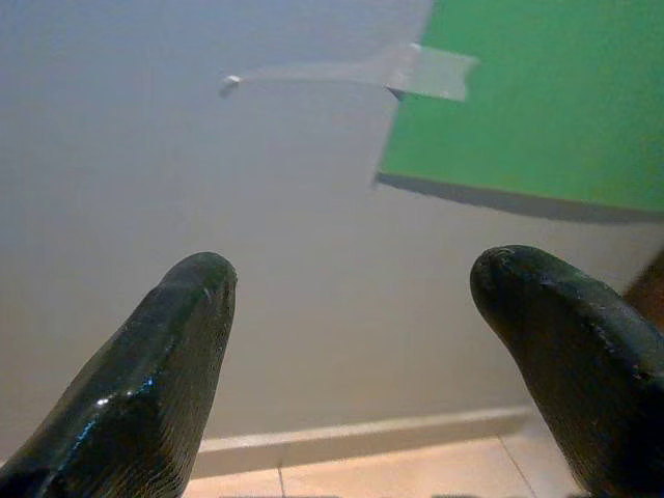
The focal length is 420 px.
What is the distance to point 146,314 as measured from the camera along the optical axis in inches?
2.75

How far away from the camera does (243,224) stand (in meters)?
0.479

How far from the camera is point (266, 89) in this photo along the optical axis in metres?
0.400

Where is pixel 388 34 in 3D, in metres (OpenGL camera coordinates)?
(0.053, 0.198, -0.396)

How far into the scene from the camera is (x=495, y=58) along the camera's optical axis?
432 mm

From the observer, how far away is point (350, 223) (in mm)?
514

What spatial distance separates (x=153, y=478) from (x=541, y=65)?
512 mm

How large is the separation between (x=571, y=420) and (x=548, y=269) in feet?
0.088

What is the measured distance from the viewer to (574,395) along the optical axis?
0.230ft

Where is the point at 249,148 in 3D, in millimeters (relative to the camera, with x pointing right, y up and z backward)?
(-85, 97, -429)

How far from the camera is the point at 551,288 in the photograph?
0.075 meters

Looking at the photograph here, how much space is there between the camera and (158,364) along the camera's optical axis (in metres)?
0.061

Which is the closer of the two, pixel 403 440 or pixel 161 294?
pixel 161 294

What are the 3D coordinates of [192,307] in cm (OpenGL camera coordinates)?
(-2.4, -1.1, -7.3)

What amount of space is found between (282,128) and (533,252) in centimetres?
37.0

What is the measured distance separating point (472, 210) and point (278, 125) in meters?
0.277

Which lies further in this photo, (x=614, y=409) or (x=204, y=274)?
(x=204, y=274)

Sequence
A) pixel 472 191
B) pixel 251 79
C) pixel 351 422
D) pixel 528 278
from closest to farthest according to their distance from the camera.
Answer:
pixel 528 278, pixel 251 79, pixel 472 191, pixel 351 422

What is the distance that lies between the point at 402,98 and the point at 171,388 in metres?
0.422

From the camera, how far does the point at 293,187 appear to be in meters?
0.467

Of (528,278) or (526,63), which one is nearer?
(528,278)

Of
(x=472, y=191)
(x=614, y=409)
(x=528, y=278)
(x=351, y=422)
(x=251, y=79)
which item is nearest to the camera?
(x=614, y=409)

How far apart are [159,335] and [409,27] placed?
410 millimetres
